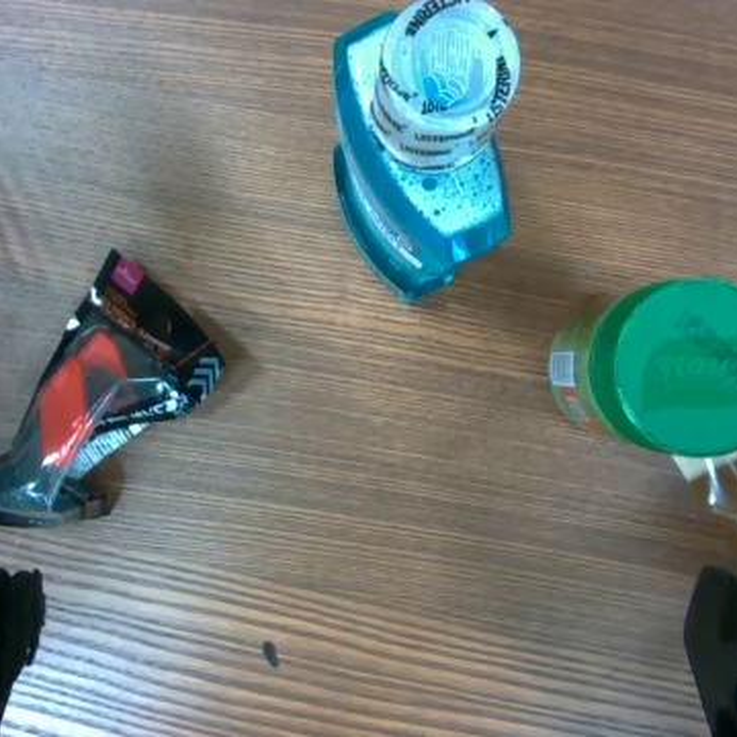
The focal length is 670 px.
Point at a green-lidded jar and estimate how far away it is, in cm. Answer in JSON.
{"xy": [672, 365], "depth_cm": 23.6}
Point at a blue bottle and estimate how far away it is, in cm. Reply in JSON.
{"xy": [426, 62], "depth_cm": 14.4}
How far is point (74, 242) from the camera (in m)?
0.32
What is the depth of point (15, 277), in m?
0.32
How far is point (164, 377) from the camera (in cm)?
29.9
